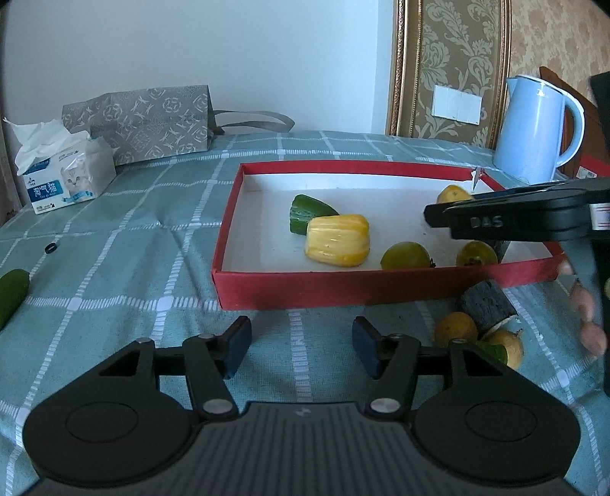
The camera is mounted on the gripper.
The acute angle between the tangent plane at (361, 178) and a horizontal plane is 69 deg.
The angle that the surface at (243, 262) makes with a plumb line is 89 deg.
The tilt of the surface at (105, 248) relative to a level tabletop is 0 deg.
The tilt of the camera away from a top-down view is 54 deg.
